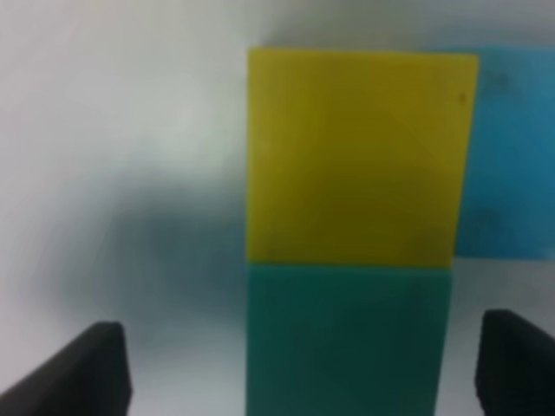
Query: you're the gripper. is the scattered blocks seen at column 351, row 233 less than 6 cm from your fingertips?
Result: yes
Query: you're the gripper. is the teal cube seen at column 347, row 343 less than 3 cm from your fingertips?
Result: yes
